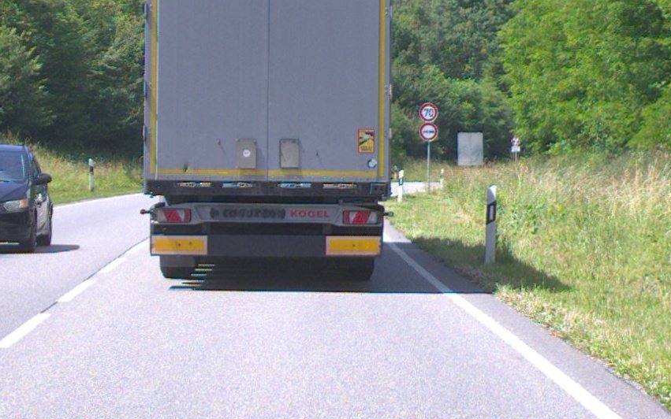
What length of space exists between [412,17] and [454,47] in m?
0.60

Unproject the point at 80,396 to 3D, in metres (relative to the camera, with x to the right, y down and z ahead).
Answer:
(-1.52, 1.11, 16.08)

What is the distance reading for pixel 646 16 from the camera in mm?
60609

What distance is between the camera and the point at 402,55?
26852 millimetres

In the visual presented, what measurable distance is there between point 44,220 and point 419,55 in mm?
12663

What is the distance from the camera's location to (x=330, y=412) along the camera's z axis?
15.2 m

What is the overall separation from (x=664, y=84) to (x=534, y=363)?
43138 mm

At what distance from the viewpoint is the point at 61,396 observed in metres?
16.1

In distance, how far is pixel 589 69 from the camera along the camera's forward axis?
245ft

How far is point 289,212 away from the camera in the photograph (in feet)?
89.8

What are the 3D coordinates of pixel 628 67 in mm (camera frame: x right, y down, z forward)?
(6908, -3331, 63716)

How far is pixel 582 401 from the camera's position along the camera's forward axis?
52.8ft

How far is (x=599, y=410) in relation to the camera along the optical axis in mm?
15496

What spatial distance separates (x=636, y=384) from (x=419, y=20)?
406 inches

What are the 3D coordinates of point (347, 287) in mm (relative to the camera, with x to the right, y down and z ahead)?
(126, 817, 28637)

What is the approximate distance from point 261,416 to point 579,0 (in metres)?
61.8

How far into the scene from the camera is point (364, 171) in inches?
1066
